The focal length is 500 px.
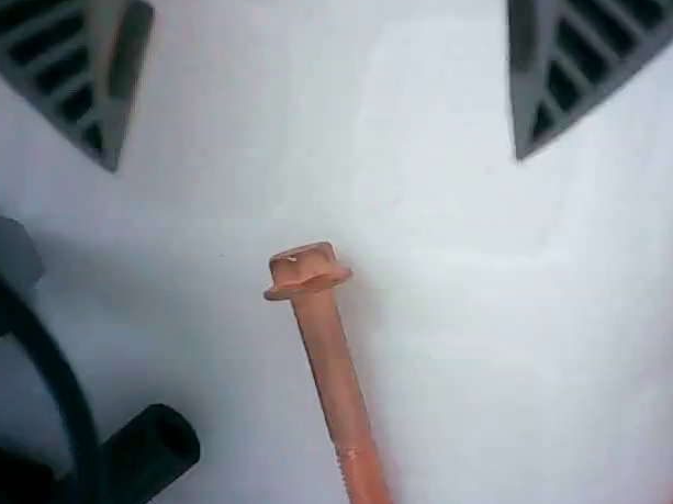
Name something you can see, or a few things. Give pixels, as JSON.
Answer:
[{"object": "black sleeve", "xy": [149, 451]}, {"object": "loose copper bolt", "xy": [325, 362]}]

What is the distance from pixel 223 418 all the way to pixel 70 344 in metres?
0.073

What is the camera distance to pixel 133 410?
0.716 ft

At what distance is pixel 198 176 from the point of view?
225 millimetres

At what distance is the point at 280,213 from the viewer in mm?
233

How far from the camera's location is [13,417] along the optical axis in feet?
0.684

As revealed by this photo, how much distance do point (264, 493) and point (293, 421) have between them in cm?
3.4

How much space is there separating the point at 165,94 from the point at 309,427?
165 mm

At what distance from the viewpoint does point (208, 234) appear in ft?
0.741

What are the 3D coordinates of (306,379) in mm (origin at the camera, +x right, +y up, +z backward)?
(-14, -60, -234)

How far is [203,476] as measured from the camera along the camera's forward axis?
8.82 inches

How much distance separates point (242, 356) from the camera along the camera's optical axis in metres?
0.228

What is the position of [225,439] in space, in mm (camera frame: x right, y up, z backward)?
(-50, -85, -226)

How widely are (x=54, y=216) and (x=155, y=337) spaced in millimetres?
67

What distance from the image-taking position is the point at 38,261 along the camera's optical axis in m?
0.211
